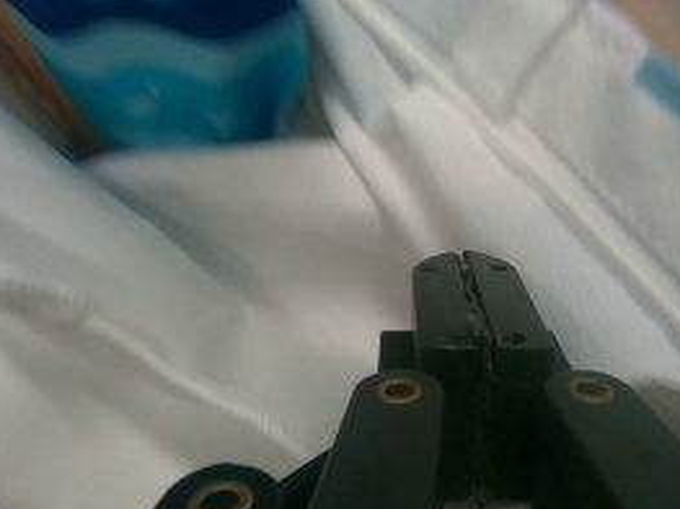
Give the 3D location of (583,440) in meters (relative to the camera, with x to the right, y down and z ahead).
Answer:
(0.027, 0.021, 0.059)

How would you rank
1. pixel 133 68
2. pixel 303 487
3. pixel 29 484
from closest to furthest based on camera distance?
1. pixel 303 487
2. pixel 29 484
3. pixel 133 68

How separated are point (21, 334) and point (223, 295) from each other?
1.84 inches

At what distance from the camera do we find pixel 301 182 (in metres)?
0.150

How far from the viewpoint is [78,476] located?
0.123 meters

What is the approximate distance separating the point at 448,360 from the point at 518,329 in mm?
12

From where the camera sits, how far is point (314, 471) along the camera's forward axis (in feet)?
0.223

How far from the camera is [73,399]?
133 millimetres

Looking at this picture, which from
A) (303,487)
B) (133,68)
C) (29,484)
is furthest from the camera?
(133,68)

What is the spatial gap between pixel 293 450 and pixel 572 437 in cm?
6.7

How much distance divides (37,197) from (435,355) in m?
0.122

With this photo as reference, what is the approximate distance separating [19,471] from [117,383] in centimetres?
2.4

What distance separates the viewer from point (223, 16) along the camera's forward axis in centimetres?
13.0

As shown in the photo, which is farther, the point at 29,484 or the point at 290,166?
the point at 290,166

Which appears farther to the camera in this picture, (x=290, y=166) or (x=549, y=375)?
(x=290, y=166)

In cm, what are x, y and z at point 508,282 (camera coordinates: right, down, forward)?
(2.9, 0.5, 9.4)

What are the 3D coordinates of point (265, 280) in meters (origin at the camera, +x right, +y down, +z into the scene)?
(-0.020, 0.007, 0.159)

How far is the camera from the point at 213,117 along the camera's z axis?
149 mm

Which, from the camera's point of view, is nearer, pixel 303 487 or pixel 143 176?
pixel 303 487

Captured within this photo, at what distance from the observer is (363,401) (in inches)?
2.79

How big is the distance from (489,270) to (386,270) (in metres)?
0.048

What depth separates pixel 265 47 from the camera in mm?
138

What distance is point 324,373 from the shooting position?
0.139m
